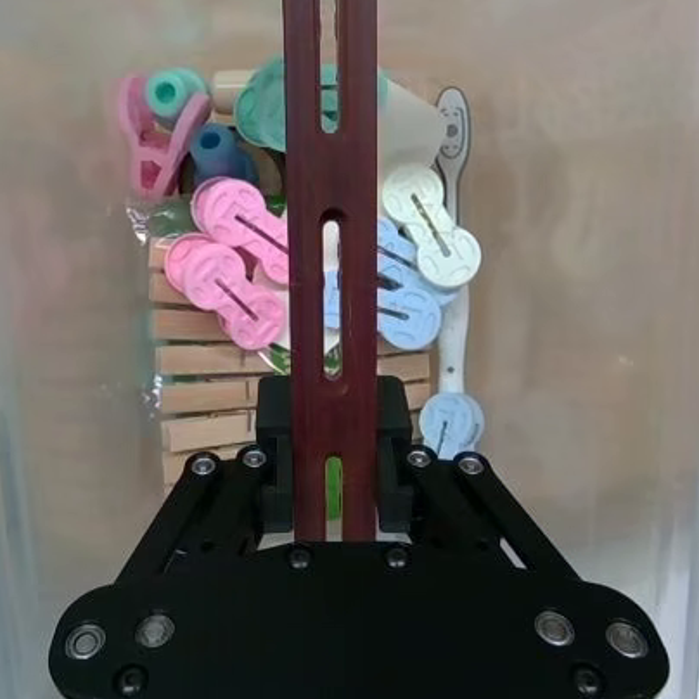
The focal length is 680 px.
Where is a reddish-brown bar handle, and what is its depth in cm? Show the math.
Location: (331, 166)
Edge pixels: (290, 227), (376, 225)
Apparent size = sqrt((376 - 290)^2 + (227 - 225)^2) = 86 px
True size: about 1.9 cm
Depth = focal length * true size / apparent size = 680 * 1.9 / 86 = 15.0 cm
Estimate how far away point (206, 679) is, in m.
0.104
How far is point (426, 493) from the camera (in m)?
0.149
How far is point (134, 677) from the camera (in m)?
0.106
